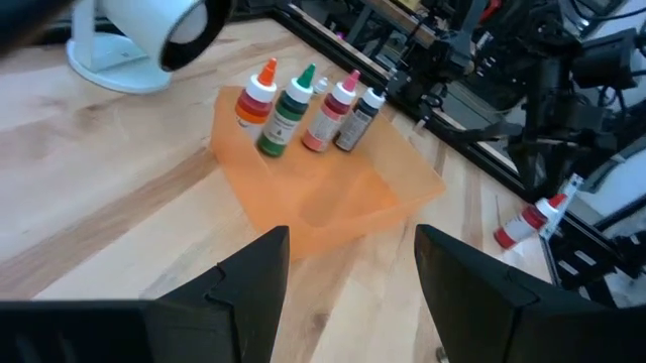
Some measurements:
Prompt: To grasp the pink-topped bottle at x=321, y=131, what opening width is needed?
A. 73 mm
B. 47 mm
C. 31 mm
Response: C

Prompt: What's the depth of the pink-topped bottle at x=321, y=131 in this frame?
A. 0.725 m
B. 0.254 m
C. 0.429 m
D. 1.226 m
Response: C

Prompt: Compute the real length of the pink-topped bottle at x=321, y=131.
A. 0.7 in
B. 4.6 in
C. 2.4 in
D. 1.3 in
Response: B

